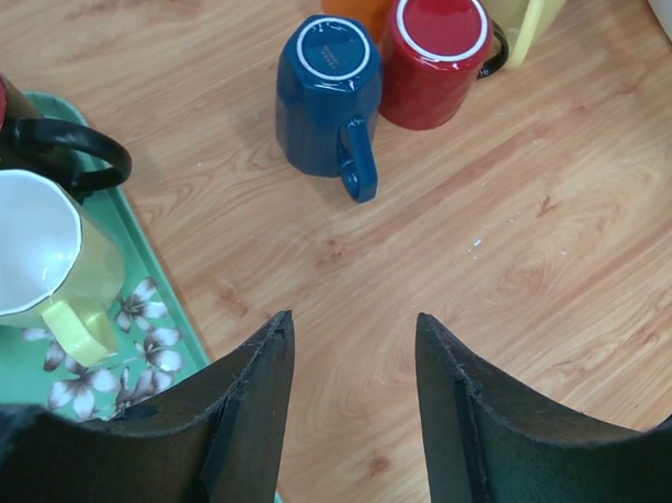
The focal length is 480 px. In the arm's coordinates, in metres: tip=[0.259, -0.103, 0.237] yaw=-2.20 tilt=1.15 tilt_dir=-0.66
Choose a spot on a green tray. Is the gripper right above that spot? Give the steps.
Green tray: pixel (15, 369)
Going straight down, the gripper lands at: (328, 364)
Offset right in the picture: about -0.225 m
Offset up in the picture: about -0.010 m
Picture right, in the arm's axes = (cos(yaw), sin(yaw)) = (cos(-2.20), sin(-2.20)) = (-0.589, -0.808)
Picture up, in the arm's axes = (-sin(yaw), cos(yaw)) = (0.808, -0.589)
Move = offset right * picture right + offset up * picture up = -0.225 * (-0.589, -0.808) + (-0.010) * (0.808, -0.589) = (0.124, 0.188) m
Target = tip + move = (0.259, -0.103) + (0.124, 0.188) = (0.383, 0.085) m
Distance to move = sqrt(0.124^2 + 0.188^2) = 0.225 m
Lined up (within 0.02 m)? 0.225 >= 0.02, so no
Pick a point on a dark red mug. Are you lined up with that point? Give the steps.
Dark red mug: pixel (437, 30)
Going straight down, the gripper lands at: (328, 364)
Offset right in the picture: about 0.071 m
Offset up in the picture: about 0.239 m
Picture right, in the arm's axes = (cos(yaw), sin(yaw)) = (cos(-2.20), sin(-2.20)) = (-0.589, -0.808)
Picture up, in the arm's axes = (-sin(yaw), cos(yaw)) = (0.808, -0.589)
Move = offset right * picture right + offset up * picture up = 0.071 * (-0.589, -0.808) + 0.239 * (0.808, -0.589) = (0.151, -0.198) m
Target = tip + move = (0.259, -0.103) + (0.151, -0.198) = (0.410, -0.301) m
Distance to move = sqrt(0.151^2 + (-0.198)^2) = 0.249 m
Lined up (within 0.02 m)? 0.249 >= 0.02, so no
